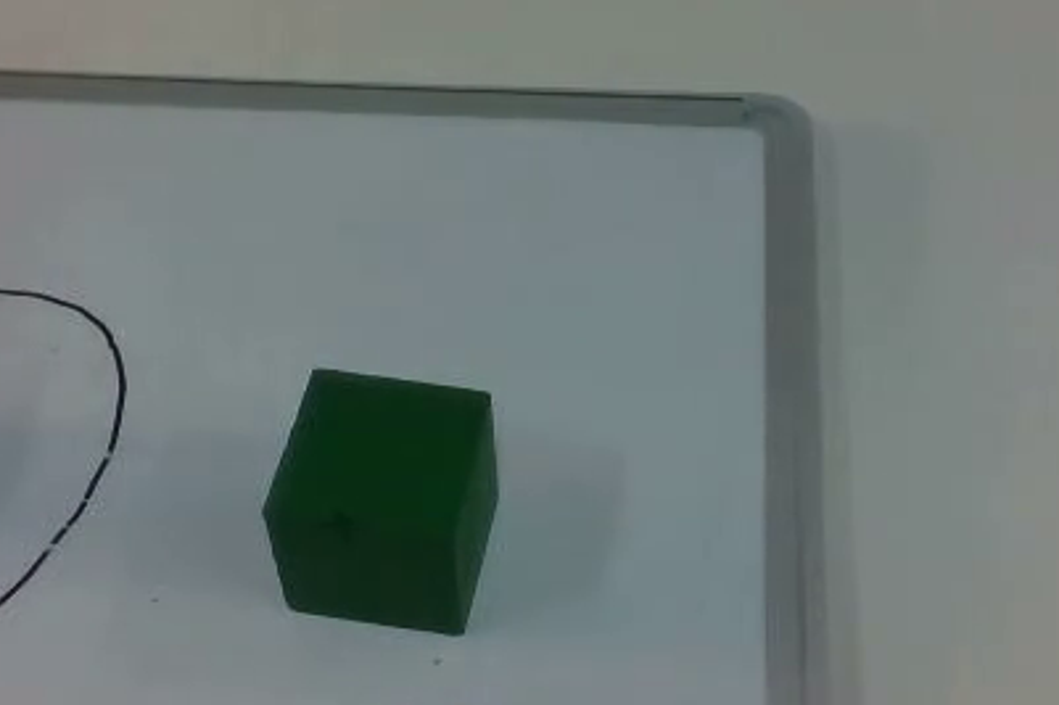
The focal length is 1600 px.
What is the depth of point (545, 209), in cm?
54.2
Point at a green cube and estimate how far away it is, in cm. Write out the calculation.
Position in the image: (381, 495)
Edges: (364, 618), (398, 381)
Size in pixels = √((398 − 364)² + (618 − 381)²) = 239 px
Actual size ≈ 6.4 cm
Distance = focal length × actual size / size in pixels = 1600 × 6.4 / 239 = 42.8 cm
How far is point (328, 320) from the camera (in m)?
0.51
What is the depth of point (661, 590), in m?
0.44
